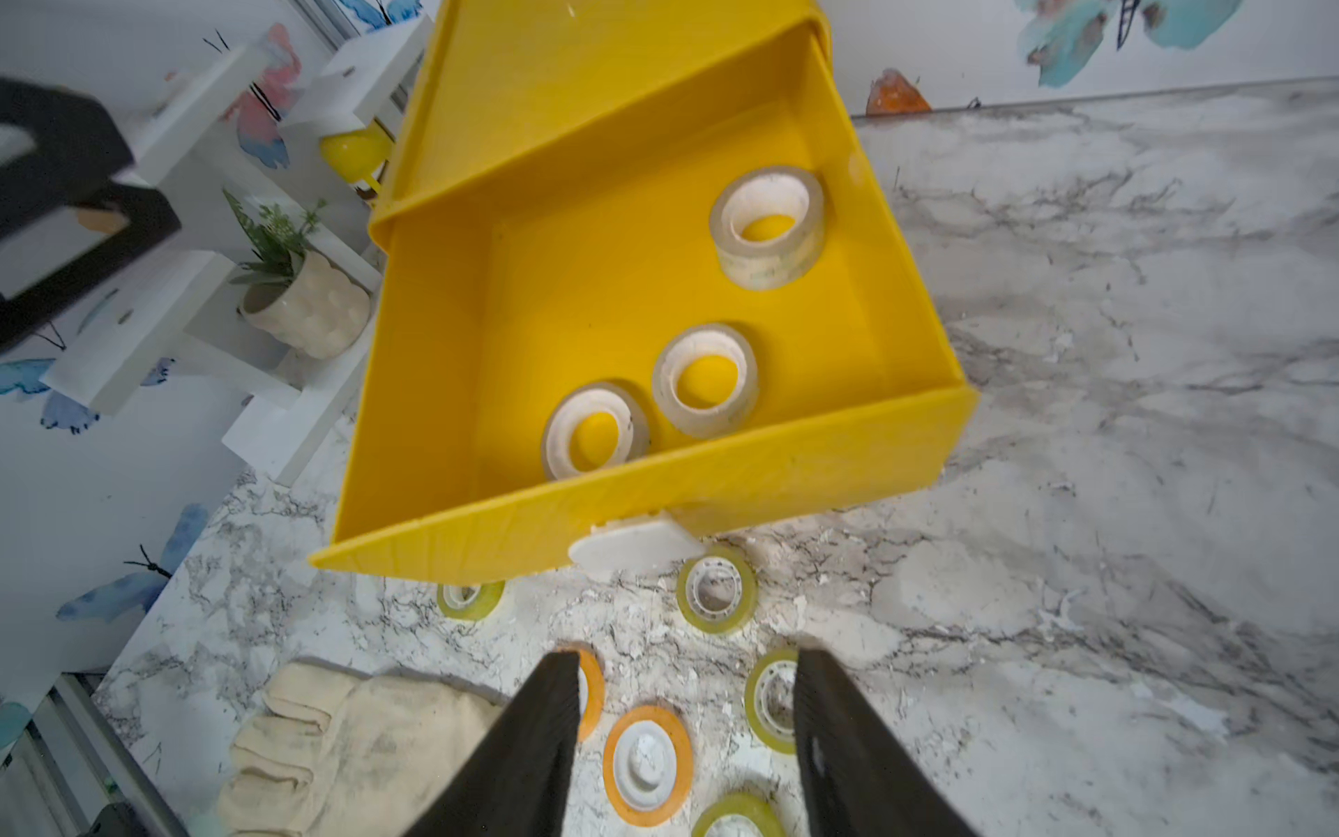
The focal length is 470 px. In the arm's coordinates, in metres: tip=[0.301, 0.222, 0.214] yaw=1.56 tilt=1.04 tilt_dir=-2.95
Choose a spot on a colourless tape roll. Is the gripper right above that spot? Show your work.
Colourless tape roll: at (778, 190)
Going straight down, the gripper lands at: (796, 706)
Gap right in the image ≈ 0.035 m (as if seen from straight overhead; perspective puts the point's pixel left of the landing spot)
Gap up in the image ≈ 0.167 m
Image right, in the arm's axes = (cos(yaw), sin(yaw)) = (cos(1.56), sin(1.56)) = (0.011, 1.000)
Image up, in the arm's axes = (-sin(yaw), cos(yaw)) = (-1.000, 0.011)
Move = gap right · image right + gap up · image up = 0.035 · (0.011, 1.000) + 0.167 · (-1.000, 0.011) = (-0.167, 0.037) m
Target = tip + move = (0.301, 0.222) + (-0.167, 0.037) = (0.134, 0.259) m
Distance to move = √((-0.167)² + 0.037²) = 0.171 m
Lined up (within 0.02 m)? 0.171 ≥ 0.02, so no
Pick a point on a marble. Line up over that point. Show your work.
Marble: at (1076, 614)
Going straight down, the gripper lands at: (796, 706)
Gap right in the image ≈ 0.145 m
Gap up in the image ≈ 0.037 m
Image right, in the arm's axes = (cos(yaw), sin(yaw)) = (cos(1.56), sin(1.56)) = (0.011, 1.000)
Image up, in the arm's axes = (-sin(yaw), cos(yaw)) = (-1.000, 0.011)
Move = gap right · image right + gap up · image up = 0.145 · (0.011, 1.000) + 0.037 · (-1.000, 0.011) = (-0.035, 0.145) m
Target = tip + move = (0.301, 0.222) + (-0.035, 0.145) = (0.266, 0.367) m
Distance to move = √((-0.035)² + 0.145²) = 0.149 m
Lined up before the move (within 0.02 m)? 0.149 ≥ 0.02, so no
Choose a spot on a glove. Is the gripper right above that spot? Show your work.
Glove: at (360, 748)
Going straight down, the gripper lands at: (796, 706)
Gap right in the image ≈ -0.304 m
Gap up in the image ≈ -0.024 m
Image right, in the arm's axes = (cos(yaw), sin(yaw)) = (cos(1.56), sin(1.56)) = (0.011, 1.000)
Image up, in the arm's axes = (-sin(yaw), cos(yaw)) = (-1.000, 0.011)
Move = gap right · image right + gap up · image up = -0.304 · (0.011, 1.000) + (-0.024) · (-1.000, 0.011) = (0.021, -0.304) m
Target = tip + move = (0.301, 0.222) + (0.021, -0.304) = (0.322, -0.082) m
Distance to move = √(0.021² + (-0.304)²) = 0.305 m
Lined up (within 0.02 m)? 0.305 ≥ 0.02, so no
